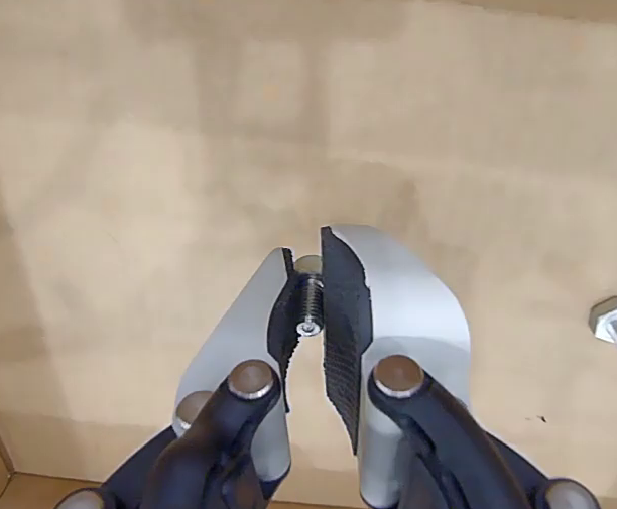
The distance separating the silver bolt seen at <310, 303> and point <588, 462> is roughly 14.5 cm.
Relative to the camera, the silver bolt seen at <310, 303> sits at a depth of 12.6 cm.
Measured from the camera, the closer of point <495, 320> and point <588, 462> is point <495, 320>.
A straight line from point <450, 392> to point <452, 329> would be 1.7 cm long.
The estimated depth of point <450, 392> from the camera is 8.5 cm.
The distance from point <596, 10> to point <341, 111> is 6.1 cm.
